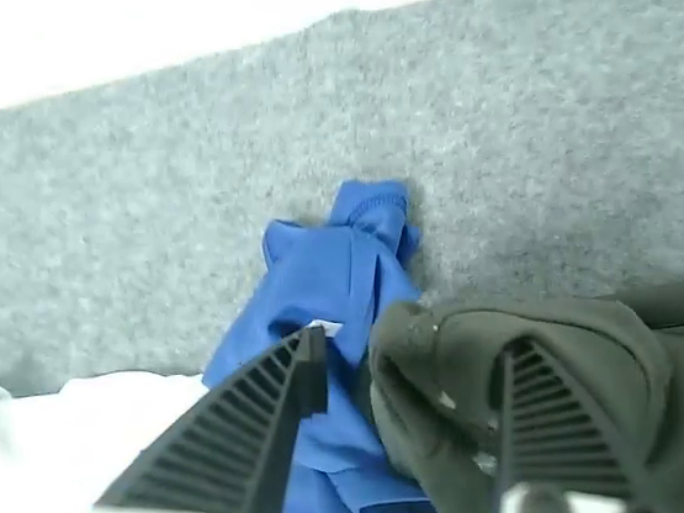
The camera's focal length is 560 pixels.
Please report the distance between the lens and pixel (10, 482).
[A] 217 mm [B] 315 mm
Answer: B
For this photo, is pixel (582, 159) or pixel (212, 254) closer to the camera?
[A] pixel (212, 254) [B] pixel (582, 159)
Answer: B
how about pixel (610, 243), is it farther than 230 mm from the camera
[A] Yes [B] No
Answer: A
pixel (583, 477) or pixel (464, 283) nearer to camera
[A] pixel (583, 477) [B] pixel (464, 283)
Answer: A
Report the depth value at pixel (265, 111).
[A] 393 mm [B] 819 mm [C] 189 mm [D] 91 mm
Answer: A
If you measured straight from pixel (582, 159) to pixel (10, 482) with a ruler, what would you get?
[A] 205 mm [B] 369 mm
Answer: B
